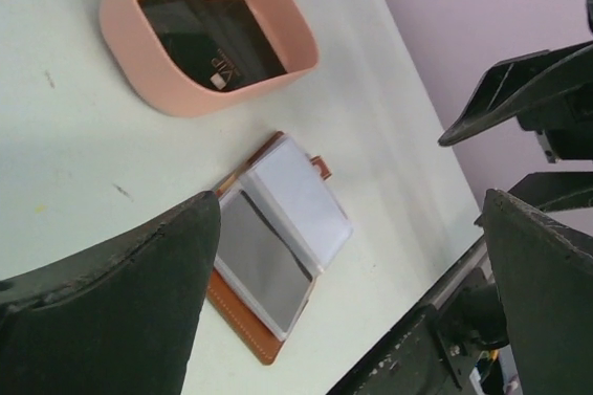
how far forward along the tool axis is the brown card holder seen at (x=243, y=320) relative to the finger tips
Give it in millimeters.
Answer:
around 13 mm
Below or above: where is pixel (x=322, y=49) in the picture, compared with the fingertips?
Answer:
above
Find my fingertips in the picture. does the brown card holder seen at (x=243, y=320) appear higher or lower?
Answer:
lower
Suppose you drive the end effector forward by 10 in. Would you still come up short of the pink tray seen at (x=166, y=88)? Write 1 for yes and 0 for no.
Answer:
0
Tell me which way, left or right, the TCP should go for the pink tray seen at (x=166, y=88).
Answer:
left
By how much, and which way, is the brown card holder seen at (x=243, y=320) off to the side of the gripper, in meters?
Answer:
0.067 m to the left
